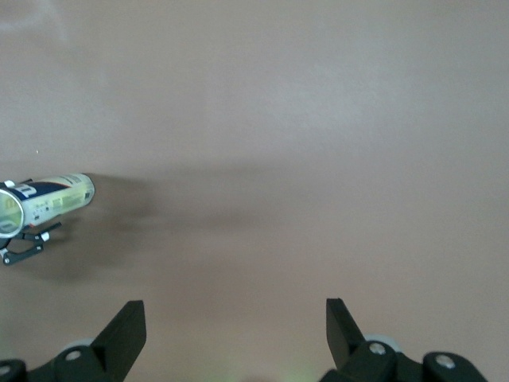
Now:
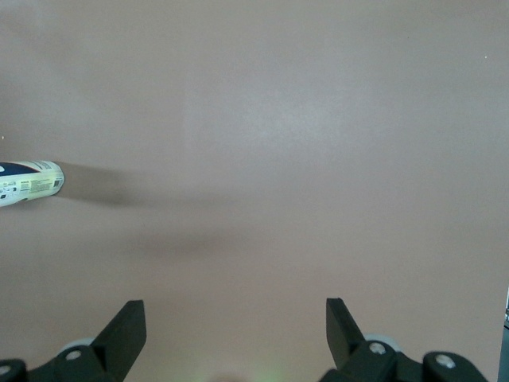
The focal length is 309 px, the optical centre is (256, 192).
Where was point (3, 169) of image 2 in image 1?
[35, 191]
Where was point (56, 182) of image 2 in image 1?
[87, 194]
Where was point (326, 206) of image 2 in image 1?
[358, 211]
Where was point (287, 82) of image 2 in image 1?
[314, 80]
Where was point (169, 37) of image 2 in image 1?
[188, 40]
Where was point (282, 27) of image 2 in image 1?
[307, 20]
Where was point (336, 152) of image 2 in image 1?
[369, 153]
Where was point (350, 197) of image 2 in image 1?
[384, 201]
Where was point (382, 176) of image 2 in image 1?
[421, 177]
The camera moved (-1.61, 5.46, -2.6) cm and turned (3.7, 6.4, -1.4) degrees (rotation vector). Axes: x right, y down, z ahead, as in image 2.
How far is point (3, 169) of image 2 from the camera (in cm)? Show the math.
Same point in image 1: (35, 191)
Lens distortion: small
Corrected for the turn = (35, 191) rotated by (-3.7, -6.4, 1.4) degrees = (-22, 205)
Parallax in y = 205 - 169 = 36 px
Pixels from centre = 205 - 192 = 13 px
Depth = (focal length * move down - pixels from centre * move ahead) / parallax = (309 * 5.46 - 13 * (-2.6)) / 36 = (1687.14 - (-33.8)) / 36 = 1720.94 / 36 = 47.8 cm
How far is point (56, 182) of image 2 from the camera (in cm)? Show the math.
Same point in image 1: (87, 194)
Lens distortion: small
Corrected for the turn = (87, 194) rotated by (-3.7, -6.4, 1.4) degrees = (38, 210)
Parallax in y = 210 - 182 = 28 px
Pixels from centre = 210 - 192 = 18 px
Depth = (focal length * move down - pixels from centre * move ahead) / parallax = (309 * 5.46 - 18 * (-2.6)) / 28 = (1687.14 - (-46.8)) / 28 = 1733.94 / 28 = 61.9 cm
